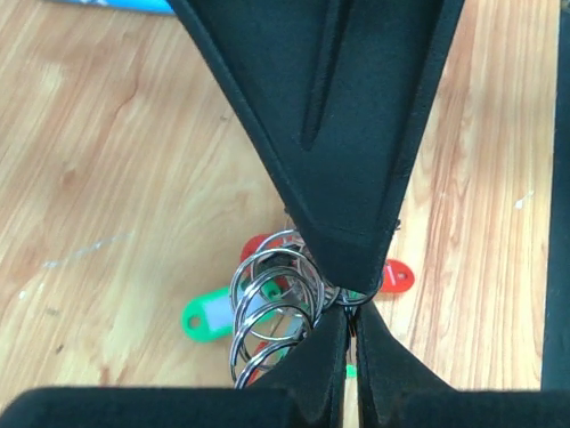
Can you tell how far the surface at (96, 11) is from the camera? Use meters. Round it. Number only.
0.32
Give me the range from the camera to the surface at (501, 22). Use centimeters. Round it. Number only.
32
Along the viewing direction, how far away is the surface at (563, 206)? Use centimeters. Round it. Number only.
29
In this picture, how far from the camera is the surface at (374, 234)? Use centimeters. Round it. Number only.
11
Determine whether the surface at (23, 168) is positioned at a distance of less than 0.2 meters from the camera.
No.
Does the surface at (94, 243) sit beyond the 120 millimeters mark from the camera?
Yes.
